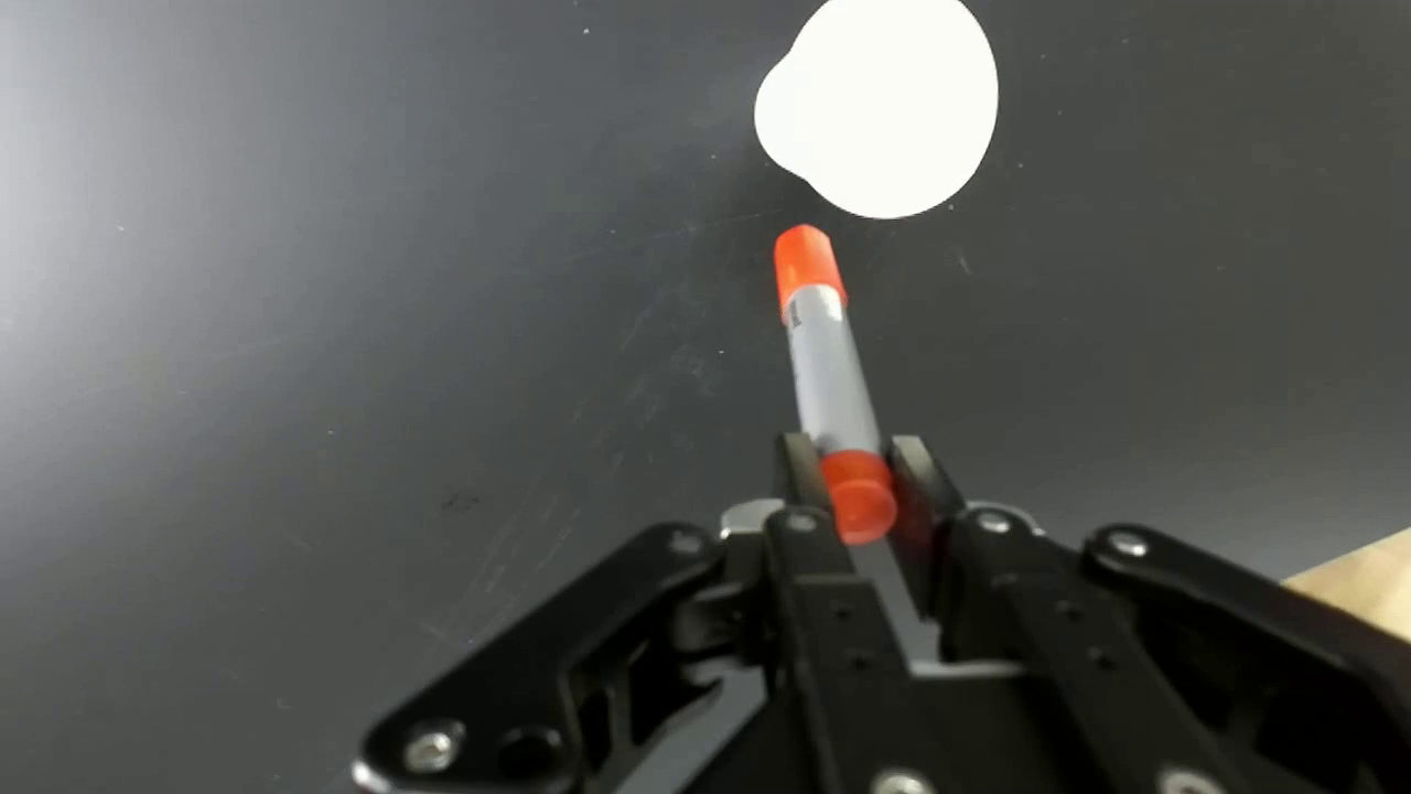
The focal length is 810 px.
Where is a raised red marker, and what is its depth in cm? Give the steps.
Pixel: (836, 382)
Endpoints: (796, 394), (863, 377)
Size in the image = sqrt((863 - 796)^2 + (394 - 377)^2) = 69 px
True size ≈ 1.7 cm
Distance from the camera = focal length * true size / size in the image = 810 * 1.7 / 69 = 20.0 cm
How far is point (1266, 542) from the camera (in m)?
0.572
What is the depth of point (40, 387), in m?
0.394
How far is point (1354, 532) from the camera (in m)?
0.587
